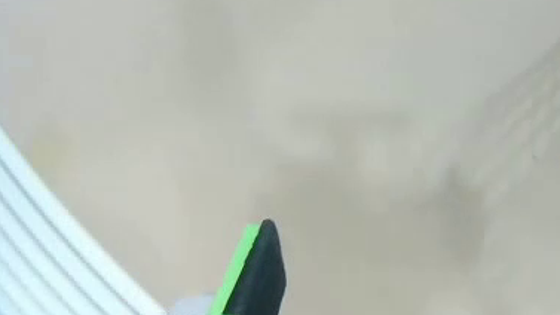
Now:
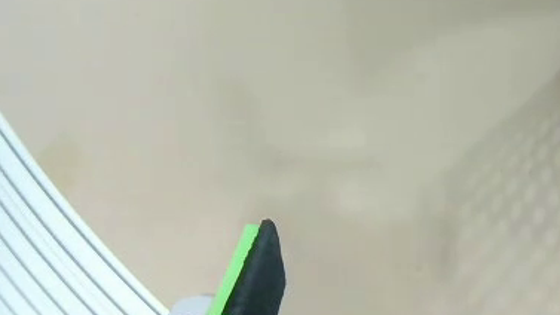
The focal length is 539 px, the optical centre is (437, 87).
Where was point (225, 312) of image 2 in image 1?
on the gripper
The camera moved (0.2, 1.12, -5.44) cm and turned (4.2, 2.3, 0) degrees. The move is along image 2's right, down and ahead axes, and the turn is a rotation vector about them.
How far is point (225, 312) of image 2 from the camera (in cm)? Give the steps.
Same point in image 1: it moves with the camera, so can't triangulate
Depth by eye ≈ 9.7 cm
